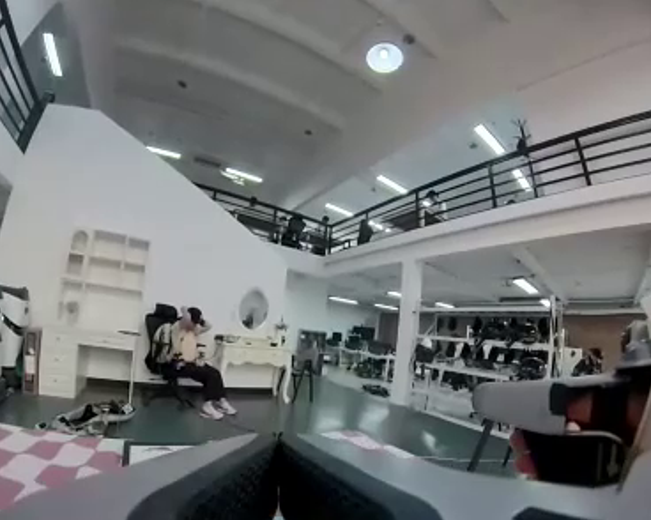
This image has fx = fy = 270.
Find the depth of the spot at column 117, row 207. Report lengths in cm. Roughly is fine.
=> Seen from the camera, the spot at column 117, row 207 lies at a depth of 269 cm.
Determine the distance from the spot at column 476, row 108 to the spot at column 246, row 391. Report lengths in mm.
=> Straight-line distance, the spot at column 476, row 108 to the spot at column 246, row 391: 5795 mm.
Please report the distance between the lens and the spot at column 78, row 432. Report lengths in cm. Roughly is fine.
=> The distance from the camera to the spot at column 78, row 432 is 114 cm.
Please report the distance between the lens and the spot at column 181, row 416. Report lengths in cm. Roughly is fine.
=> From where the picture was taken, the spot at column 181, row 416 is about 205 cm away.
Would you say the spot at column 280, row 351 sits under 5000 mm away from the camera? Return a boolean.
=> true
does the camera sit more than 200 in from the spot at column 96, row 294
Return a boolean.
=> false
